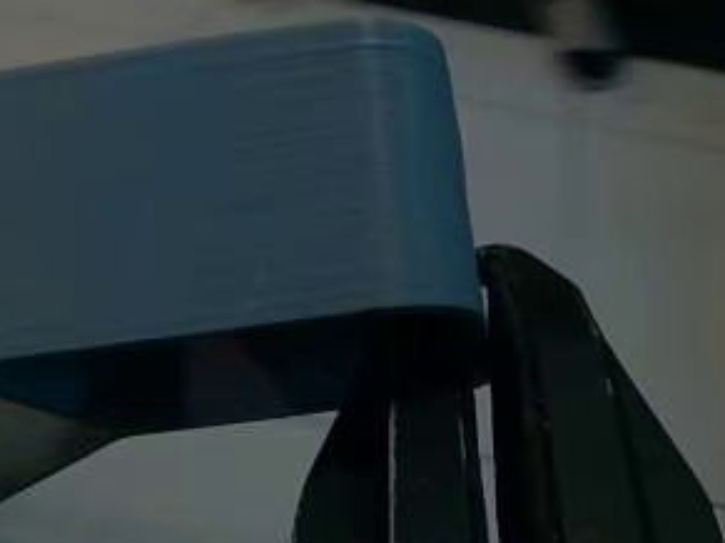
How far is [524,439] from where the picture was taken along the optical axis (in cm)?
7.6

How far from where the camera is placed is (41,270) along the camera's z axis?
0.09 meters

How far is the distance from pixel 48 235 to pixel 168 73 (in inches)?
0.75

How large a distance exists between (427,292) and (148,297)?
0.02m

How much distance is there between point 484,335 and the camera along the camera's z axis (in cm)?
8.5

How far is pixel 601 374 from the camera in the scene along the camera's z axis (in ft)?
0.27

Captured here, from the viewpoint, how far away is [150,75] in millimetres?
95

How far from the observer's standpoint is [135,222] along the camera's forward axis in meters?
0.09

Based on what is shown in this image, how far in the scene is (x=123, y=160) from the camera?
9.0cm

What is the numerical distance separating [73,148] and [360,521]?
0.140ft

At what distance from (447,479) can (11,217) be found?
4.4 centimetres

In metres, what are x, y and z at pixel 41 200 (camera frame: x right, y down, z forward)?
(-0.028, -0.006, 0.089)

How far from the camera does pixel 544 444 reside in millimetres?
75

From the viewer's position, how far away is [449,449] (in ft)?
0.25

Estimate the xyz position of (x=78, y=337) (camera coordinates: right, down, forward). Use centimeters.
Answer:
(-2.2, 0.5, 8.1)

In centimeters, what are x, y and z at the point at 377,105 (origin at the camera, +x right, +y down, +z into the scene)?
(0.1, -1.4, 8.5)

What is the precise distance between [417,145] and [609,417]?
2.7 centimetres

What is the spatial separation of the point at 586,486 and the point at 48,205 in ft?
0.17
